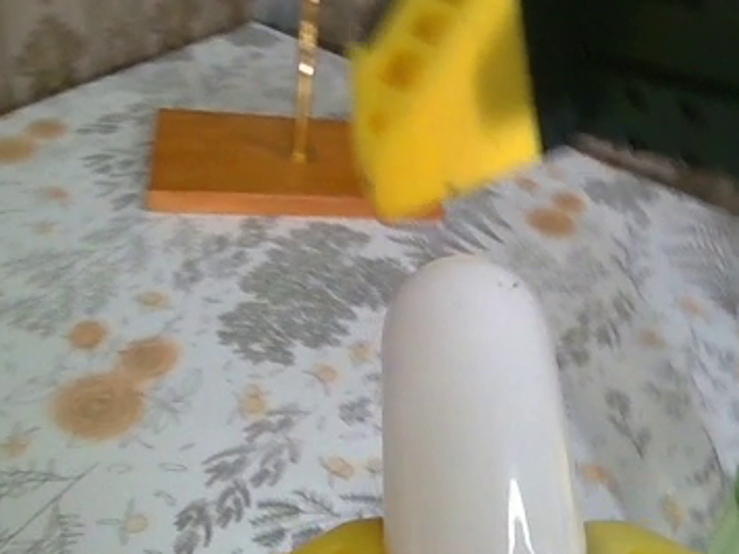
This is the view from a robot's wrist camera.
<question>What's the range from the camera to the point at [177, 146]? Answer in cm. Round it.</question>
<answer>62</answer>
<question>need distance the point at [177, 146] to the point at [636, 86]
Answer in cm. Round it.</question>
<answer>48</answer>
<question>How much extra depth does the point at [713, 428] have over the point at [509, 355]? Answer in cm. Round it.</question>
<answer>39</answer>
<question>Camera-to-point at [320, 530] range? Answer in cm. Round it.</question>
<answer>40</answer>
